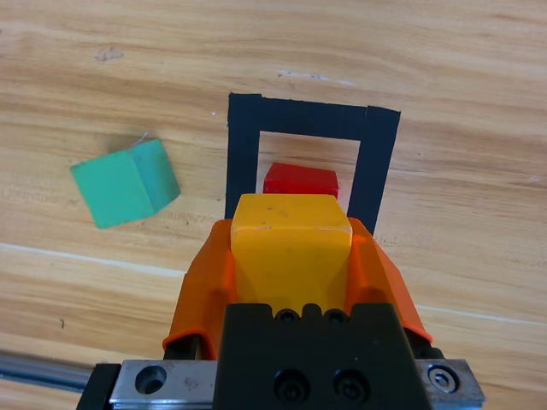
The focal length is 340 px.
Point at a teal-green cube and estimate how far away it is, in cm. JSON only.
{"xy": [126, 185], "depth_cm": 18.7}
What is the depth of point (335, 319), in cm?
8.3
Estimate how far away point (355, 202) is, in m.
0.217
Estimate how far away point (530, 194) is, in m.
0.202
